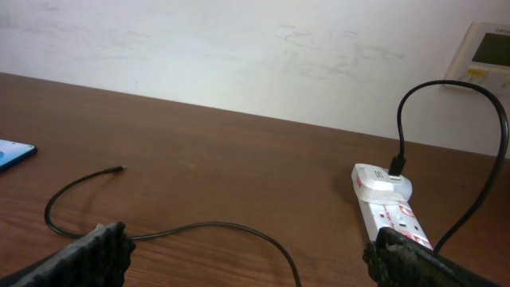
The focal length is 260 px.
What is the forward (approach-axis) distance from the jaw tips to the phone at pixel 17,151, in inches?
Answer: 10.3
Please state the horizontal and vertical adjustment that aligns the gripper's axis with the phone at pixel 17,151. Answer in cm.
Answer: 34.7 to the left / 9.7 down
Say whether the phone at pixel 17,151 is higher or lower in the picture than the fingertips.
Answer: higher
